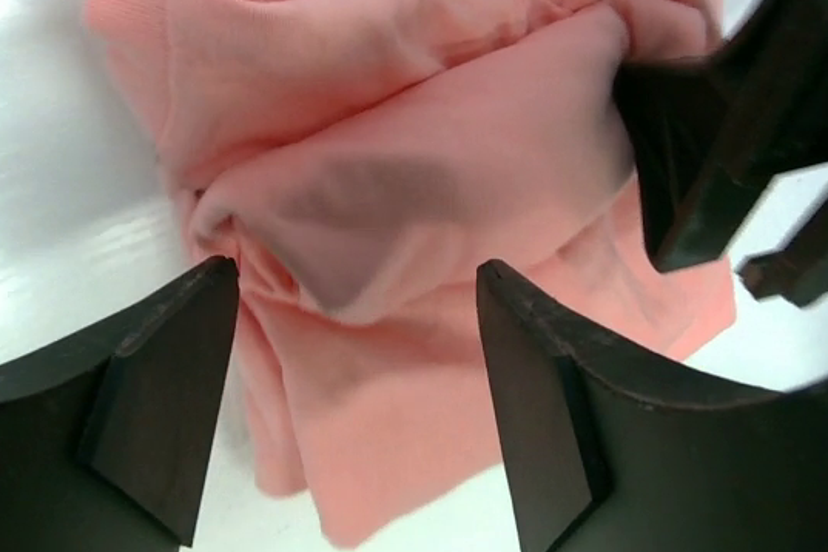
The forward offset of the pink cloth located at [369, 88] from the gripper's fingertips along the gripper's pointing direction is 4.9 cm.
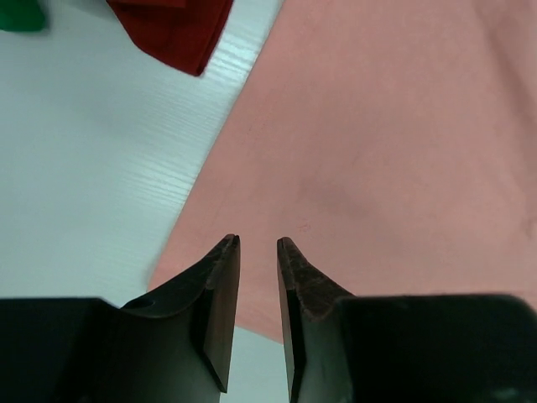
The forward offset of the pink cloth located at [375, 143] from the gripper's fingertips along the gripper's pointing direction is 8.8 cm.
